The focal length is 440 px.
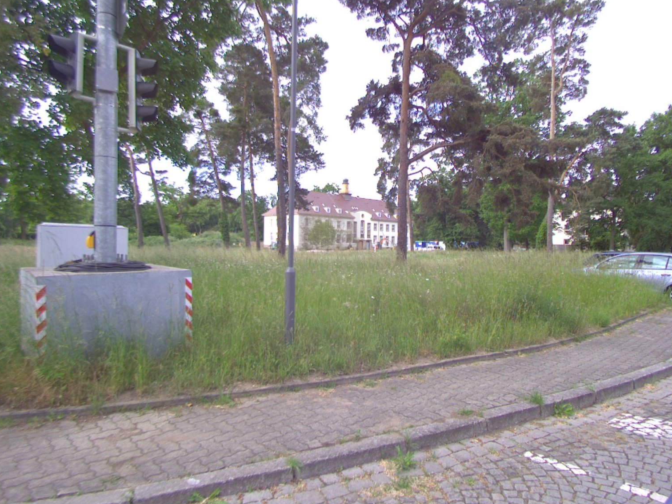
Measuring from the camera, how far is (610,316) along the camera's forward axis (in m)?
7.72

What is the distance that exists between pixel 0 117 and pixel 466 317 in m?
8.40

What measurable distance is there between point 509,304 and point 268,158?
45.5 metres

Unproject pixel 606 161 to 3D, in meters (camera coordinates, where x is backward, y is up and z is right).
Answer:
(-54.21, 11.02, 34.06)

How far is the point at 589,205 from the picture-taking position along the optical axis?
187 ft

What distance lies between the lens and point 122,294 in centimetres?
445

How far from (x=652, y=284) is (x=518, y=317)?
6854 millimetres

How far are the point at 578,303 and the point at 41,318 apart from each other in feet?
25.6

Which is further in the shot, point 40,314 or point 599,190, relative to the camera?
point 599,190

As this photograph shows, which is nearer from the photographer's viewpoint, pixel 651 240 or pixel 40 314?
pixel 40 314

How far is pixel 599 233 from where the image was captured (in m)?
74.6

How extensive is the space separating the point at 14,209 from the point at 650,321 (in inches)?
778

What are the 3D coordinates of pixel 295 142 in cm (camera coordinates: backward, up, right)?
(-498, 118, -45)

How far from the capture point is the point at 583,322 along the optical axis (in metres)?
7.16

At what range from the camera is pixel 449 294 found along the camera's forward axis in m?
6.67

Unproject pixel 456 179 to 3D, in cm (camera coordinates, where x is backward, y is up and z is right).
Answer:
(-2037, 323, 564)

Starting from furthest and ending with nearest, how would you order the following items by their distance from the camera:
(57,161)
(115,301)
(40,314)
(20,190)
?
(20,190) → (57,161) → (115,301) → (40,314)

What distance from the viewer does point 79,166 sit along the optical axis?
57.8 ft

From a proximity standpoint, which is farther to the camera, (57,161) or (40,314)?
(57,161)

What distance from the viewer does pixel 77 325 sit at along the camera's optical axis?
4167 millimetres

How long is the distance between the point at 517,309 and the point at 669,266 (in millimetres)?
8065

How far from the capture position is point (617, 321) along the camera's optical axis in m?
8.04

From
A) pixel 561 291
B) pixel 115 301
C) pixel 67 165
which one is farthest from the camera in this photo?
pixel 67 165
